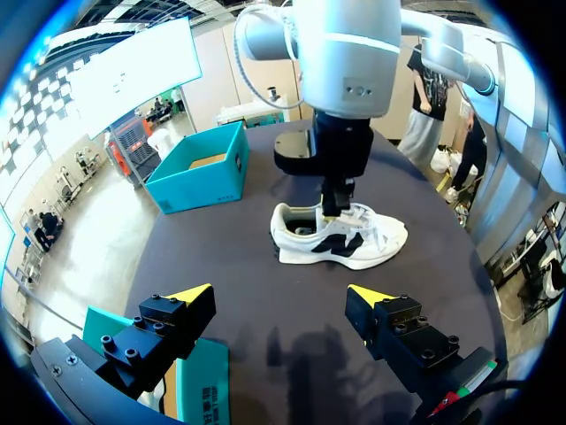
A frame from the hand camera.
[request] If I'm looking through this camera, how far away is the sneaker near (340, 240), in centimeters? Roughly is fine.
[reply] 32 cm
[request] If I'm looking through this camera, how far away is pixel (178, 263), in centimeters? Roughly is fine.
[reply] 43 cm
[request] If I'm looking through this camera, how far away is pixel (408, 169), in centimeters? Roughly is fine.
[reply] 55 cm
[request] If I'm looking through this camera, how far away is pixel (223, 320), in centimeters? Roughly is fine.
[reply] 32 cm
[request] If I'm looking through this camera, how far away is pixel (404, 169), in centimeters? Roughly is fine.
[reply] 55 cm
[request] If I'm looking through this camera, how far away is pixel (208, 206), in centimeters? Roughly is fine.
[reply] 56 cm
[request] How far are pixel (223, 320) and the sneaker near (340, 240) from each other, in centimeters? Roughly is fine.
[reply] 27 cm
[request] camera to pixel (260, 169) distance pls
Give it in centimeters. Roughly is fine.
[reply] 66 cm
